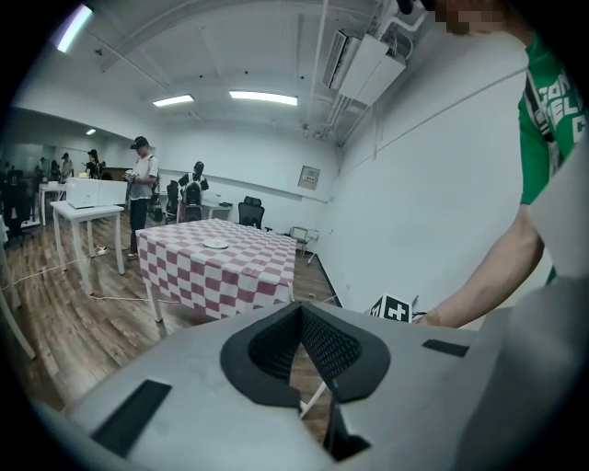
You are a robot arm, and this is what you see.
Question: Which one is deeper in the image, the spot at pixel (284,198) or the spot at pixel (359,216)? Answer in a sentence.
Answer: When the spot at pixel (359,216) and the spot at pixel (284,198) are compared by camera distance, the farther is the spot at pixel (284,198).

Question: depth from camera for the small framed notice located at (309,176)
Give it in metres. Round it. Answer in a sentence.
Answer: The distance between the lens and the small framed notice located at (309,176) is 3.4 m.

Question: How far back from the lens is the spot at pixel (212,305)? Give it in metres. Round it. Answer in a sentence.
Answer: From where the picture was taken, the spot at pixel (212,305) is about 0.6 m away.

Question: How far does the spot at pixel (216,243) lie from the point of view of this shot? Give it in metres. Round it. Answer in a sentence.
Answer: The camera sees the spot at pixel (216,243) at a depth of 0.8 m.

